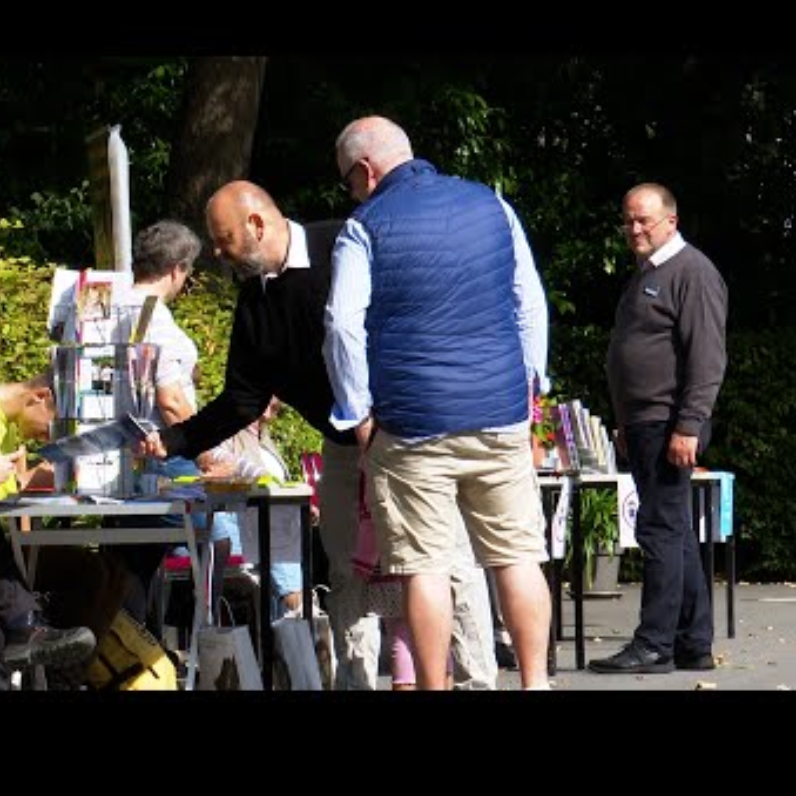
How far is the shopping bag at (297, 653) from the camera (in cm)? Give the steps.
Endpoints: (288, 617), (304, 690)
Physical size: about 24.5 cm
Size in the image = sqrt((304 - 288)^2 + (690 - 617)^2) = 75 px
Focal length: about 5510 px
Distance = focal length * physical size / size in the image = 5510 * 24.5 / 75 = 1799.9 cm
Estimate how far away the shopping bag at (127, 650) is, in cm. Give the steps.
Endpoints: (86, 671), (177, 671)
Physical size: about 30.5 cm
Size in the image = 177 - 86 = 91 px
Distance = focal length * physical size / size in the image = 5510 * 30.5 / 91 = 1846.8 cm
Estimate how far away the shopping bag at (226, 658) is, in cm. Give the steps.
Endpoints: (197, 672), (261, 672)
Physical size: about 19.7 cm
Size in the image = 261 - 197 = 64 px
Distance = focal length * physical size / size in the image = 5510 * 19.7 / 64 = 1696.0 cm
